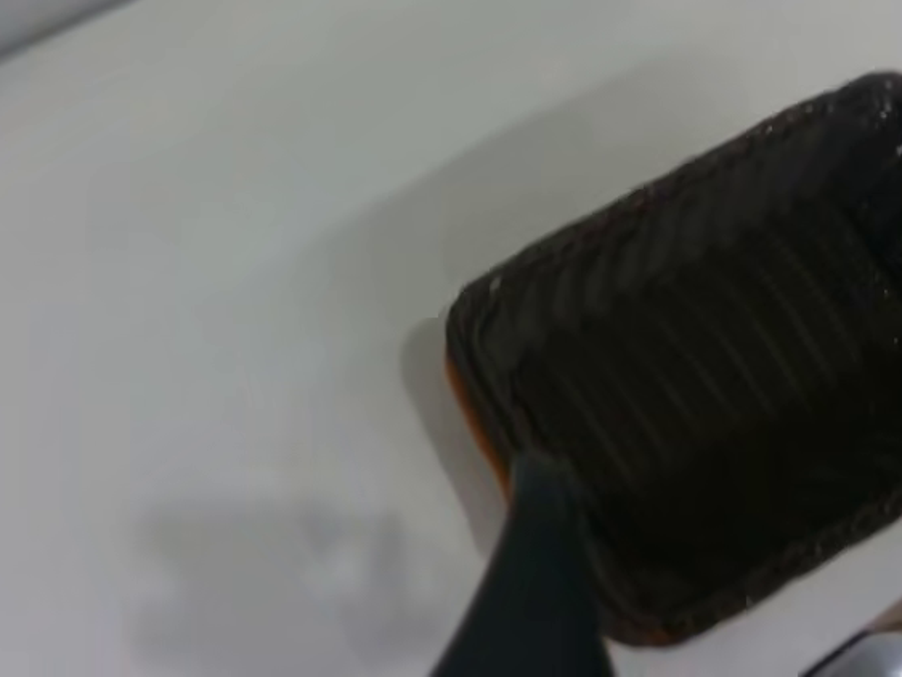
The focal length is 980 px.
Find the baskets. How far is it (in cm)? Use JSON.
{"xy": [711, 387], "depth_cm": 57.0}
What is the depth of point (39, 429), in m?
0.568
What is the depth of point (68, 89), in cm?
61.9
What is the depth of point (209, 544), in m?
0.566
